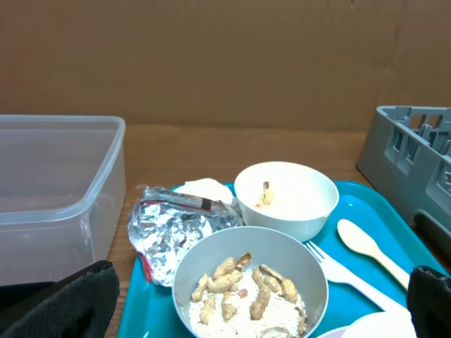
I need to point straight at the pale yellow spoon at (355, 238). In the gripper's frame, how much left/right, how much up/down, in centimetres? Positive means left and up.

-10.3, -14.7

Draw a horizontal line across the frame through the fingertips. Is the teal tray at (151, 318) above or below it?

below

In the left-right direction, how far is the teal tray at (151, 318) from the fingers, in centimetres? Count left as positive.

9.2

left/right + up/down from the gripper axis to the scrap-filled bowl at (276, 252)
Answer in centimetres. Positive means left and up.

-1.2, -12.2

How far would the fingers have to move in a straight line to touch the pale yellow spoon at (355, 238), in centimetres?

26.9

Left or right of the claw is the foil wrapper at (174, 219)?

left

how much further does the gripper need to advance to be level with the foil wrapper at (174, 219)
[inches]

6.6

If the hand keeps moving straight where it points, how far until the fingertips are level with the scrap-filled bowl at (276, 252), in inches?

6.0

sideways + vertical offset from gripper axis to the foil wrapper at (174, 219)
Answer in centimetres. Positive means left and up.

8.5, -9.7

